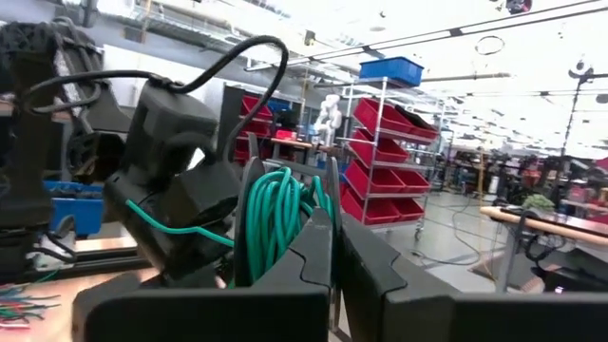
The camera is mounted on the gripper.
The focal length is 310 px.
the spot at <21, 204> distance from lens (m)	0.48
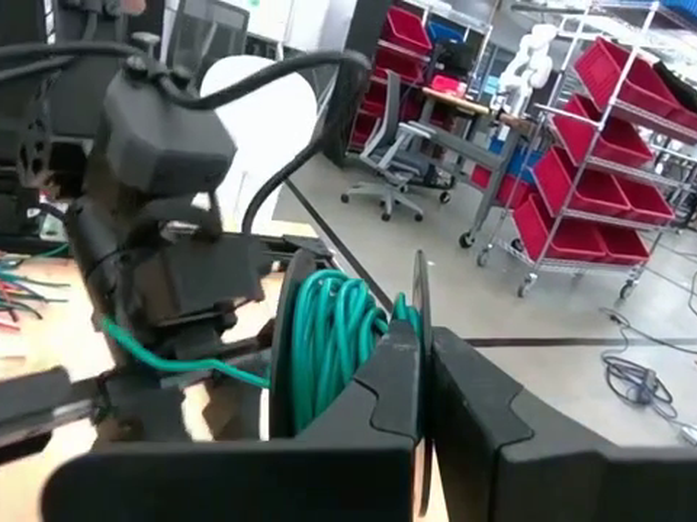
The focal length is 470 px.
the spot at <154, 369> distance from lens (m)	0.24
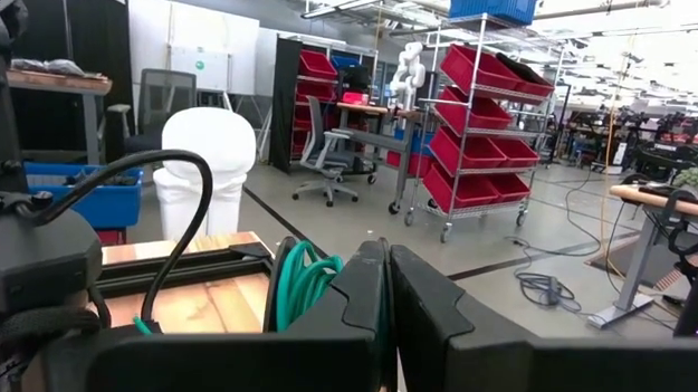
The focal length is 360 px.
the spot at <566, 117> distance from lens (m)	5.79
